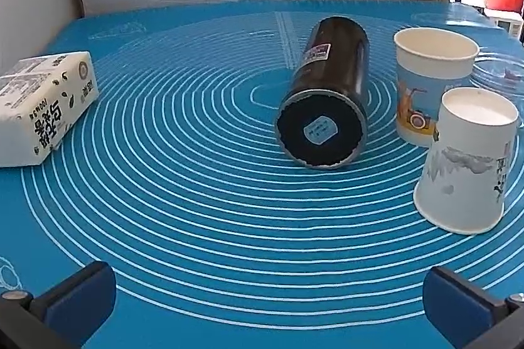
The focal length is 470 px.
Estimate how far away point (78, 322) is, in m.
0.11
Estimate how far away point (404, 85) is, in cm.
35.8
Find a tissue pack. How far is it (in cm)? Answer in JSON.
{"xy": [27, 110], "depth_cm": 33.2}
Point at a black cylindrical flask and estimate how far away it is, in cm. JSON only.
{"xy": [326, 95], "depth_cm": 32.2}
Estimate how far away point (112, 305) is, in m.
0.13
